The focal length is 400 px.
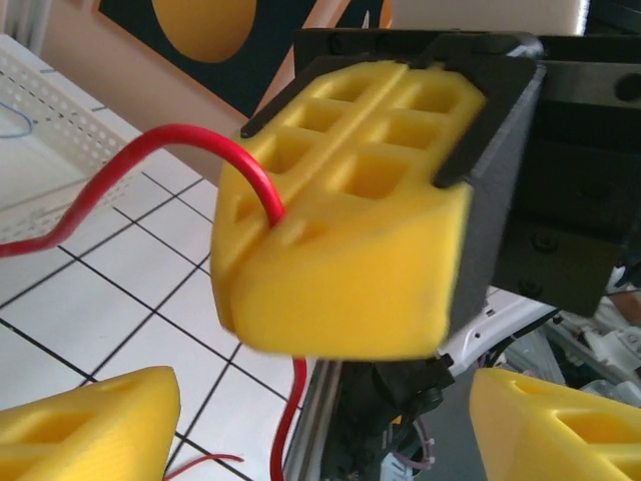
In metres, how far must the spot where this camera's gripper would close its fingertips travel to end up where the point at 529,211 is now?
0.071

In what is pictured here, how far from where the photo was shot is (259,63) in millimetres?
645

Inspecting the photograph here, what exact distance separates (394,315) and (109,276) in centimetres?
44.2

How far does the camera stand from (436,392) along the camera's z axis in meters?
0.398

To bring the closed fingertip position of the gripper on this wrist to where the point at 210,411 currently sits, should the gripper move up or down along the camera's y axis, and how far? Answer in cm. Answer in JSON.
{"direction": "down", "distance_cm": 13.2}

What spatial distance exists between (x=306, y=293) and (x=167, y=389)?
0.162 ft

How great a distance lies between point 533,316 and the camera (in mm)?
399

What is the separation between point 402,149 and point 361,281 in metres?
0.024

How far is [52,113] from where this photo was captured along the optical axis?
0.497 m

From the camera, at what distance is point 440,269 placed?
0.063 meters

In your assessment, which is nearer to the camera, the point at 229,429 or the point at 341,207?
the point at 341,207

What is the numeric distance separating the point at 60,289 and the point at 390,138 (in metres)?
0.419

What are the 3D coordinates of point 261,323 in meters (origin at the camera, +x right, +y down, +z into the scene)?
(-0.009, 0.012, 0.061)

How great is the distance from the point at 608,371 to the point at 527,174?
128.3cm

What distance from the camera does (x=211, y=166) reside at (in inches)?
28.46

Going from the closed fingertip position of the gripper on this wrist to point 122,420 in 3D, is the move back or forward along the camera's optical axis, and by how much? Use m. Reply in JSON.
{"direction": "back", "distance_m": 0.025}

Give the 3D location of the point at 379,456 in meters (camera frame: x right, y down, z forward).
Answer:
(0.069, 0.244, 0.449)

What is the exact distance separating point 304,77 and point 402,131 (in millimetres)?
34

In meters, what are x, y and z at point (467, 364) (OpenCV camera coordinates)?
(0.151, 0.123, 0.401)

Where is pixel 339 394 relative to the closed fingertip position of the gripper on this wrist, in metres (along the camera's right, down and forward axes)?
(0.024, 0.152, 0.393)

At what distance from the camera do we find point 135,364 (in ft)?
1.246

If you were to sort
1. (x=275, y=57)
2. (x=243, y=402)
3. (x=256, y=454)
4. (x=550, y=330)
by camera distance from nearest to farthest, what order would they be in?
1. (x=256, y=454)
2. (x=243, y=402)
3. (x=275, y=57)
4. (x=550, y=330)

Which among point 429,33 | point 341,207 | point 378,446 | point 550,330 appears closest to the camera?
point 341,207

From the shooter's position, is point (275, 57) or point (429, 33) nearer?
point (429, 33)

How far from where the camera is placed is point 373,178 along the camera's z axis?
70 millimetres

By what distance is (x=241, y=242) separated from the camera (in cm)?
6.3
